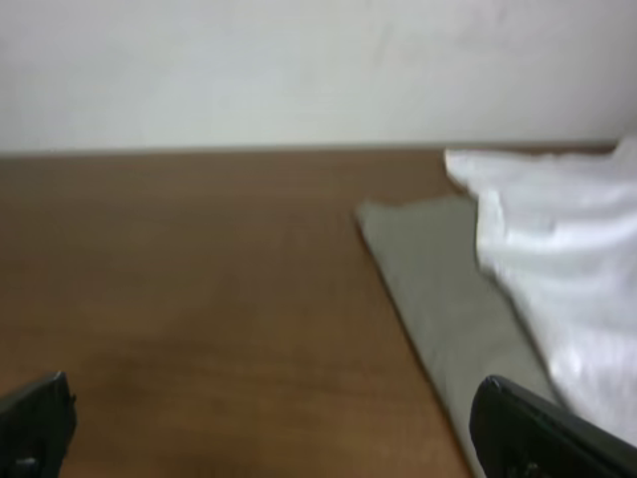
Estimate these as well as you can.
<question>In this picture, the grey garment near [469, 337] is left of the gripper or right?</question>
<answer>right</answer>
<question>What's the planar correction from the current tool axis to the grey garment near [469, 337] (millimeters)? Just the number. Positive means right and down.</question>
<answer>[143, 127]</answer>
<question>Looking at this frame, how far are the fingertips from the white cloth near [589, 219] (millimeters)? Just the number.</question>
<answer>395</answer>
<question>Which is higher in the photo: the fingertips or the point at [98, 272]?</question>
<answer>the point at [98, 272]</answer>
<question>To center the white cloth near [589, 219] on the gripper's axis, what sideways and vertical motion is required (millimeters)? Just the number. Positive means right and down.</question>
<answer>[275, 69]</answer>
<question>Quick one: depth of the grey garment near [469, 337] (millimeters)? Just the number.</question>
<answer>315</answer>
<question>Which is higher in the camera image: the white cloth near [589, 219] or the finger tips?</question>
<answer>the white cloth near [589, 219]</answer>
